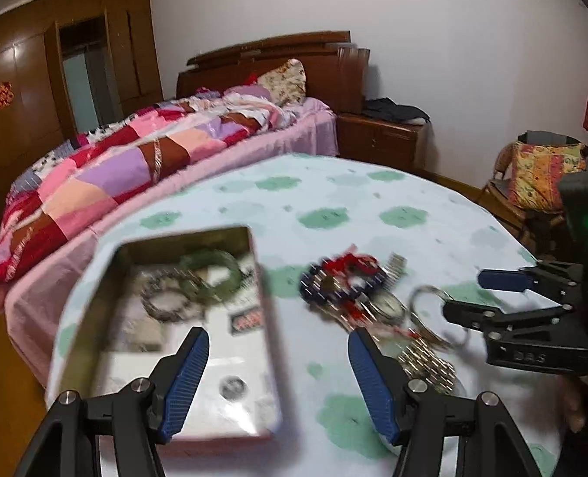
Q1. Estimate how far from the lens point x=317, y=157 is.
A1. 48.8 cm.

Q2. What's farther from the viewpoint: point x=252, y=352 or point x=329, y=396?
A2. Point x=252, y=352.

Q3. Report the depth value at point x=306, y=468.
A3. 11.7 cm.

